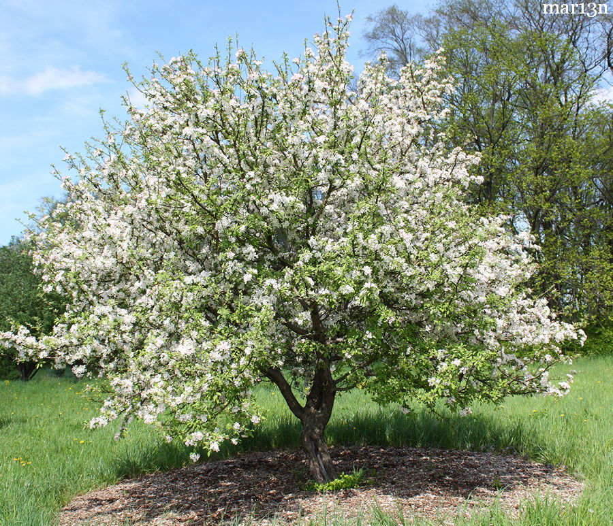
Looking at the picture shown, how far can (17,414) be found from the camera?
14.9 m

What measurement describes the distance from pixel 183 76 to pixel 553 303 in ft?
77.1

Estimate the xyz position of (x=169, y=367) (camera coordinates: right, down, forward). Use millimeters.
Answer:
(-1703, 1300, 6277)

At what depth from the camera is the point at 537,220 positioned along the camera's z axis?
26625 mm

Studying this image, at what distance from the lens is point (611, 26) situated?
2698cm

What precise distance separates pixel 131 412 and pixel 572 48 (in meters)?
28.0

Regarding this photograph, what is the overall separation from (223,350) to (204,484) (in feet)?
13.0

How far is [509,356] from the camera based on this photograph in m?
7.73

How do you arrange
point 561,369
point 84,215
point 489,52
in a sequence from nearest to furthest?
1. point 84,215
2. point 561,369
3. point 489,52

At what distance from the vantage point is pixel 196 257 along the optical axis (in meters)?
7.39

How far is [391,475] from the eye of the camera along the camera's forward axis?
8.57m

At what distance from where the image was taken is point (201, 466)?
32.2 feet

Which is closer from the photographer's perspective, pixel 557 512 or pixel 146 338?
pixel 557 512

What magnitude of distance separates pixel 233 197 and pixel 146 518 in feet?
16.0

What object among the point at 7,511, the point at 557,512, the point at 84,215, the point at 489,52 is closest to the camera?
the point at 557,512

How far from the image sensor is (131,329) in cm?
697

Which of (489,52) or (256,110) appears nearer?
(256,110)

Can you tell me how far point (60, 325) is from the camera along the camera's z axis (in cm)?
701

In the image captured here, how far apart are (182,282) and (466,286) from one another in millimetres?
3747

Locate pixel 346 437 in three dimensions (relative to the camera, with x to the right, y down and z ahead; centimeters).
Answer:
(87, 381, 1101)

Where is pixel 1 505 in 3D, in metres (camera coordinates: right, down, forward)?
(-4.18, 3.33, 6.91)

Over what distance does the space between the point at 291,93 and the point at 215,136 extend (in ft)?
4.29

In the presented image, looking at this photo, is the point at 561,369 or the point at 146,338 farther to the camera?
the point at 561,369
